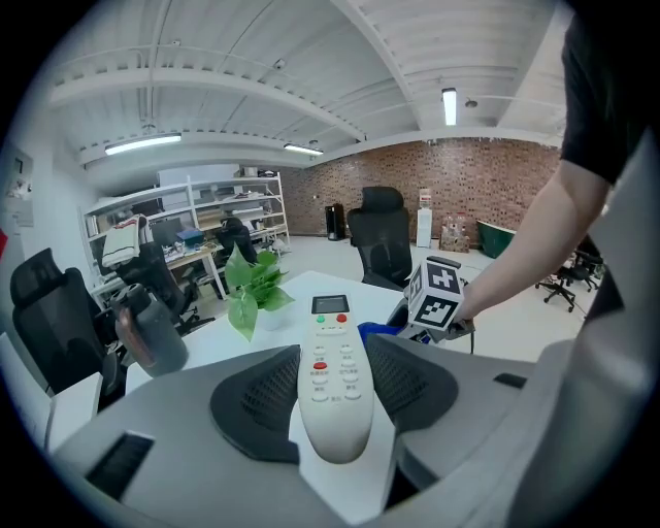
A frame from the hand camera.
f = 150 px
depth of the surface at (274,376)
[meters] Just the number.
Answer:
0.06
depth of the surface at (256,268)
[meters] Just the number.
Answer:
0.34
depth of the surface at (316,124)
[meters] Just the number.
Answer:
2.67
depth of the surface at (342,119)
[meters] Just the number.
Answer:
2.51
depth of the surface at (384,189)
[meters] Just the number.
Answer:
0.97
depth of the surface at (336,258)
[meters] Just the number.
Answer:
3.10
